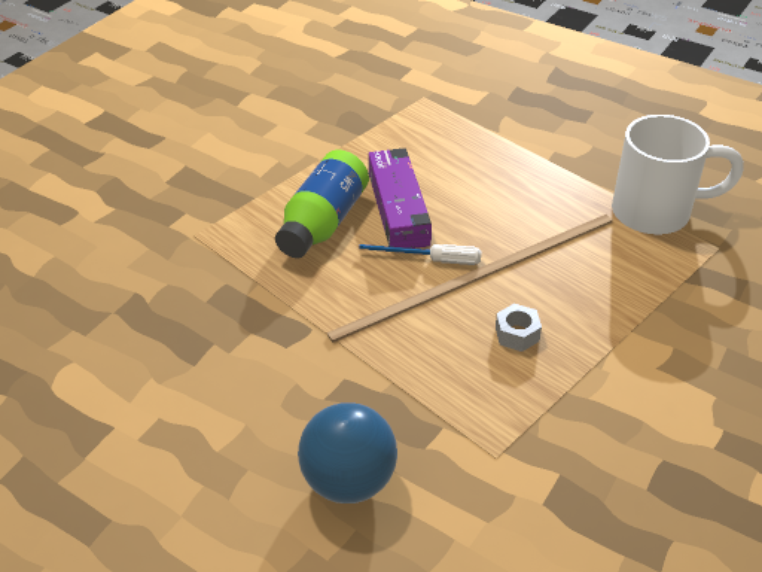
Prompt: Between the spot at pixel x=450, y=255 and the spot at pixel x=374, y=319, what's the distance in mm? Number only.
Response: 93

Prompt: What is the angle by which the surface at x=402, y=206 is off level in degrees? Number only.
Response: 0

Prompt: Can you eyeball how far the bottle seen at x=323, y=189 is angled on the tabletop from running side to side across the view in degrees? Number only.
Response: 66

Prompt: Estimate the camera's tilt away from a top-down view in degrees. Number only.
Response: 46

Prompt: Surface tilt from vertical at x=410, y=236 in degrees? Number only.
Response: 0

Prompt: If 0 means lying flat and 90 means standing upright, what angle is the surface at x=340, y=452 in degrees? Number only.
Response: 36

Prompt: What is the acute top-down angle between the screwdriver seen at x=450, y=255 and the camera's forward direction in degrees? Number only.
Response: 81

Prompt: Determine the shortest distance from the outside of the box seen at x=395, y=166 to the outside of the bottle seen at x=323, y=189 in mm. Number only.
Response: 5

